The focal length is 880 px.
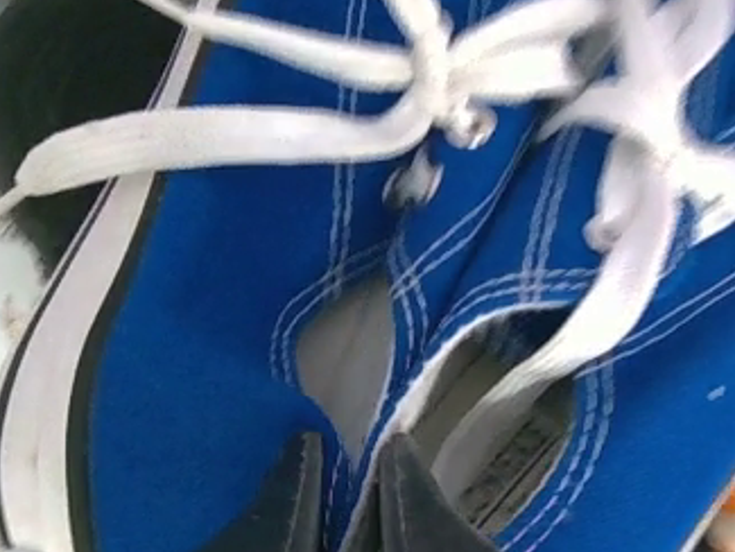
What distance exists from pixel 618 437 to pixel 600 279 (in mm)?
30

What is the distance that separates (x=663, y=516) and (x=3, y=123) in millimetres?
195

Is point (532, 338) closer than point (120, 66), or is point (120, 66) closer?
point (532, 338)

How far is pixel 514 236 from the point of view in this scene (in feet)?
0.53

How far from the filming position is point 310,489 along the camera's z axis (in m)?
0.11

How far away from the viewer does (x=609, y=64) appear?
17.2 cm

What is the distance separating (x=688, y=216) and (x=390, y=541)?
0.346 feet

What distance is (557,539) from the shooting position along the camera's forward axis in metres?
0.15

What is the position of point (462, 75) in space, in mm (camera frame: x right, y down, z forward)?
(18, -37, 165)

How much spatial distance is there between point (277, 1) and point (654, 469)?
10.9 centimetres

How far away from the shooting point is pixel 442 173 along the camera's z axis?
6.46 inches

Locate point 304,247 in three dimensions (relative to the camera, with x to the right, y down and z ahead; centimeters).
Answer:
(-1.1, -0.5, 15.8)

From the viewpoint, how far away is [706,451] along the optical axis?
0.526 feet

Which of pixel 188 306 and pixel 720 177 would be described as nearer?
pixel 188 306

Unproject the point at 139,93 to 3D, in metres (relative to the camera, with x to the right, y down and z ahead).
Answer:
(-0.059, -0.046, 0.230)

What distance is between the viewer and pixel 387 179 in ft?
0.54

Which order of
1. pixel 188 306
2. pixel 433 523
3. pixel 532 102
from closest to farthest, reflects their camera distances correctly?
1. pixel 433 523
2. pixel 188 306
3. pixel 532 102

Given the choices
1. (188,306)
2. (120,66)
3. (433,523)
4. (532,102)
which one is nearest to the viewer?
(433,523)

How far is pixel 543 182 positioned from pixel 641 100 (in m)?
0.02

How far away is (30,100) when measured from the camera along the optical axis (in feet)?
0.77

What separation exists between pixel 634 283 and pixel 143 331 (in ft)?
0.28

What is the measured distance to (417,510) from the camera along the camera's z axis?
0.335 feet
